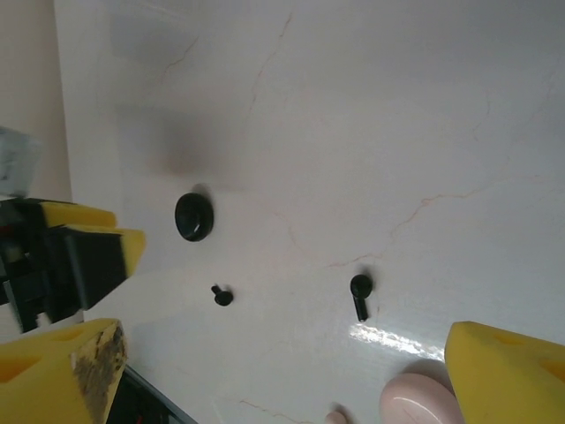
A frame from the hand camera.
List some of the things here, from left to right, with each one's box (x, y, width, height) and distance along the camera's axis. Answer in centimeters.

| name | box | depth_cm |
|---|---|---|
| black plastic knob | [175, 193, 39, 49] | 33.4 |
| black plastic knob | [211, 285, 23, 22] | 32.9 |
| black plastic knob | [350, 274, 23, 48] | 21.9 |
| pink round object | [380, 374, 84, 50] | 19.3 |

